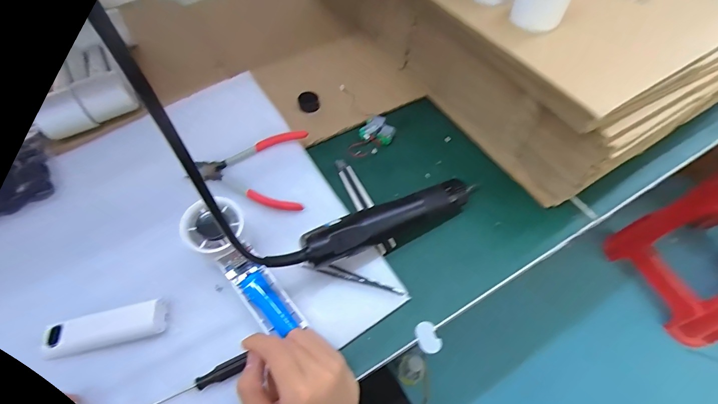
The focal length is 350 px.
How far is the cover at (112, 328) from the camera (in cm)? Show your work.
Opposite edges: (42, 344), (167, 314)
True size parallel to the image plane ≈ 12.2 cm
Size in pixels = √((167 - 42)² + (344 - 314)²) = 129 px
Depth = focal length × true size / size in pixels = 350 × 12.2 / 129 = 33.1 cm
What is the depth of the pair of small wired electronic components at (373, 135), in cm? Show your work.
Opposite edges: (352, 155), (388, 123)
True size parallel to the image plane ≈ 6.4 cm
Size in pixels = √((388 - 352)² + (155 - 123)²) = 48 px
Depth = focal length × true size / size in pixels = 350 × 6.4 / 48 = 46.7 cm
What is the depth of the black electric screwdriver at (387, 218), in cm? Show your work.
Opposite edges: (301, 249), (475, 186)
True size parallel to the image plane ≈ 19.5 cm
Size in pixels = √((475 - 301)² + (249 - 186)²) = 185 px
Depth = focal length × true size / size in pixels = 350 × 19.5 / 185 = 36.9 cm
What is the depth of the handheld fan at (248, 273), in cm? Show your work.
Opposite edges: (199, 199), (283, 337)
True size parallel to the image plane ≈ 15.8 cm
Size in pixels = √((283 - 199)² + (337 - 199)²) = 162 px
Depth = focal length × true size / size in pixels = 350 × 15.8 / 162 = 34.1 cm
